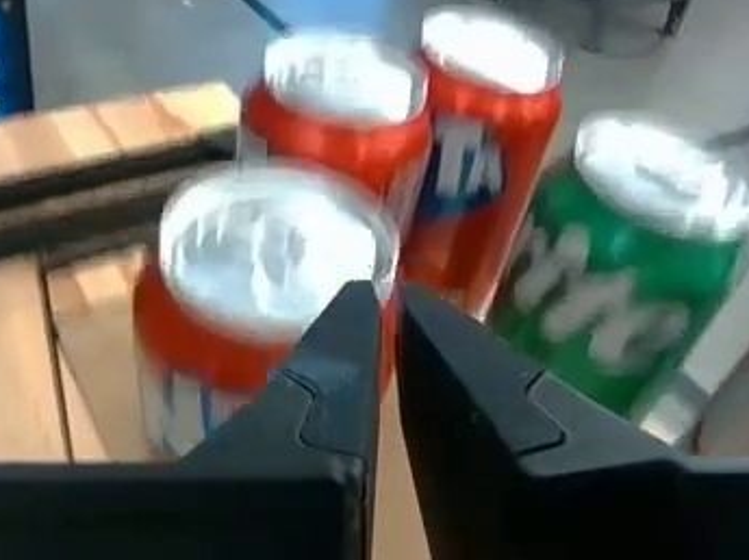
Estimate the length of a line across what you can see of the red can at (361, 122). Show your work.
Real span ≈ 5.8 cm
Edges: (258, 80), (429, 151)
Span in pixels = √((429 - 258)² + (151 - 80)²) = 185 px
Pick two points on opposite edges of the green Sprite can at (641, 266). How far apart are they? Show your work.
Real span ≈ 5.9 cm
Edges: (535, 198), (714, 314)
Span in pixels = √((714 - 535)² + (314 - 198)²) = 213 px
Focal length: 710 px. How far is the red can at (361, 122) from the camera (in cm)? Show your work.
Distance from the camera = focal length × real span / span in pixels = 710 × 5.8 / 185 = 22.3 cm
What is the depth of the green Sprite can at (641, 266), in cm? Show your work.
Distance from the camera = focal length × real span / span in pixels = 710 × 5.9 / 213 = 19.7 cm
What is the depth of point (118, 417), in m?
0.420
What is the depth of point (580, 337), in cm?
21.0
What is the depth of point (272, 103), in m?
0.216
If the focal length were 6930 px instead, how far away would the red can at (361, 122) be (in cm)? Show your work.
Distance from the camera = focal length × real span / span in pixels = 6930 × 5.8 / 185 = 217.3 cm
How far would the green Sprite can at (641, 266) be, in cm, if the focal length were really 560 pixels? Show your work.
Distance from the camera = focal length × real span / span in pixels = 560 × 5.9 / 213 = 15.5 cm
